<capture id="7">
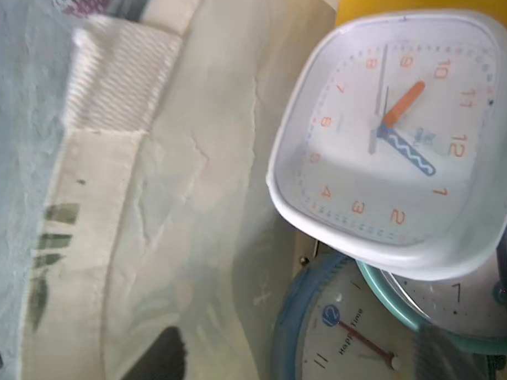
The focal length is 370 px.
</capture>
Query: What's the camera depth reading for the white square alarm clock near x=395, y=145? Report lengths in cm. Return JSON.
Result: {"answer_cm": 13.9}
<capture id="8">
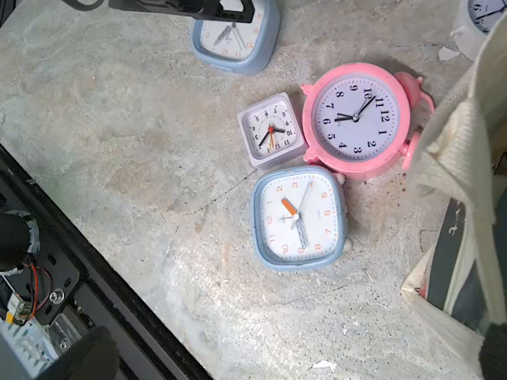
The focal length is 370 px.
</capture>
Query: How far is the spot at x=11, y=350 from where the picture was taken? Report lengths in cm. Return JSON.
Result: {"answer_cm": 48.6}
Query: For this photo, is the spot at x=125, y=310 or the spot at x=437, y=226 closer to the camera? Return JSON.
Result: {"answer": "spot at x=437, y=226"}
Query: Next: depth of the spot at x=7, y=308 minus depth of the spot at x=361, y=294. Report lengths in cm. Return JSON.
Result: {"answer_cm": 11.9}
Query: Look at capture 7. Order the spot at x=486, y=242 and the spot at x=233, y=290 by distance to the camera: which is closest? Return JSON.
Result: {"answer": "spot at x=486, y=242"}
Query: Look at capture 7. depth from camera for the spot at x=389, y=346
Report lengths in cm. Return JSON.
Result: {"answer_cm": 20.8}
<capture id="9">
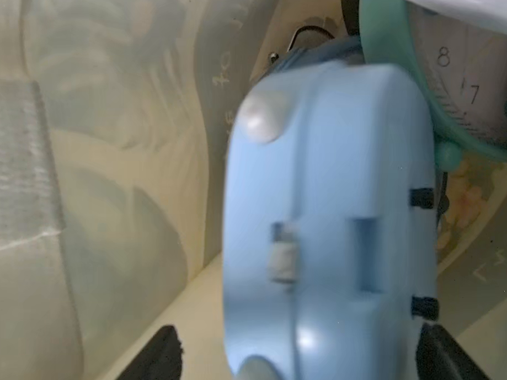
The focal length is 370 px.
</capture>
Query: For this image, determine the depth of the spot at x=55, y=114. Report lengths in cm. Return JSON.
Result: {"answer_cm": 11.4}
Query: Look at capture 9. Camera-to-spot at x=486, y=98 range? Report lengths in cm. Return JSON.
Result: {"answer_cm": 13.3}
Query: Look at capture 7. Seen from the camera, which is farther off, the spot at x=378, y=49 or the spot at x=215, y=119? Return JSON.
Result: {"answer": "spot at x=215, y=119"}
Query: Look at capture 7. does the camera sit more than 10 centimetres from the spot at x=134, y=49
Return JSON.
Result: {"answer": true}
